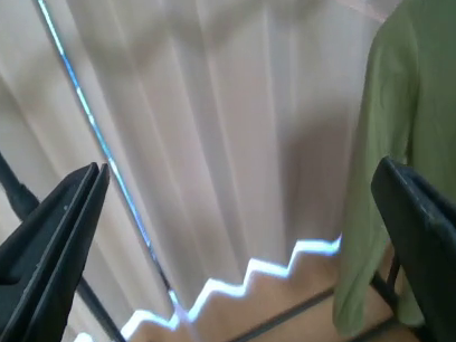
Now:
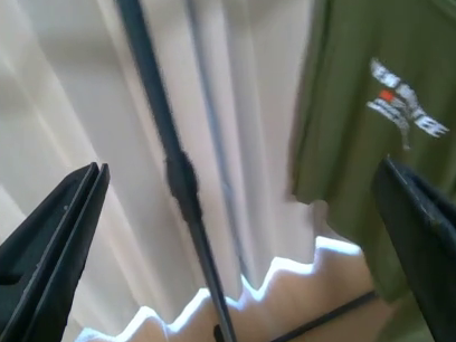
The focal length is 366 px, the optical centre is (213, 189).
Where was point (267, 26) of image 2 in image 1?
[137, 75]
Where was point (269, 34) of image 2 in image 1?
[141, 81]
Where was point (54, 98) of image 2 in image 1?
out of view
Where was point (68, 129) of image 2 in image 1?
out of view
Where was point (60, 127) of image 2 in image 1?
out of view
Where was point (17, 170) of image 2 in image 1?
out of view
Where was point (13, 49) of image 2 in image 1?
out of view
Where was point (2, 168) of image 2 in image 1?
out of view
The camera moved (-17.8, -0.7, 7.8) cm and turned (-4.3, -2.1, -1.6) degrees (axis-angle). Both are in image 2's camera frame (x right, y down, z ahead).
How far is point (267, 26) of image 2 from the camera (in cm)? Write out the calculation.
In image 1: (137, 75)
Lens distortion: small
Without the rotation = (137, 75) rotated by (4.3, 2.1, 1.6) degrees = (153, 43)
Disparity in x = 153 − 267 = -114 px
Pixels from centre = 153 − 213 = -60 px
Depth = (focal length × move right − pixels from centre × move ahead) ÷ disparity = (366 × (-17.8) − (-60) × 7.8) ÷ (-114) = (-6514.8 − (-468)) ÷ (-114) = -6046.8 ÷ (-114) = 53.0 cm
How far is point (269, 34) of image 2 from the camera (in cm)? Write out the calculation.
In image 1: (141, 81)
Lens distortion: small
Without the rotation = (141, 81) rotated by (4.3, 2.1, 1.6) degrees = (157, 49)
Disparity in x = 157 − 269 = -112 px
Pixels from centre = 157 − 213 = -56 px
Depth = (focal length × move right − pixels from centre × move ahead) ÷ disparity = (366 × (-17.8) − (-56) × 7.8) ÷ (-112) = (-6514.8 − (-436.8)) ÷ (-112) = -6078 ÷ (-112) = 54.3 cm
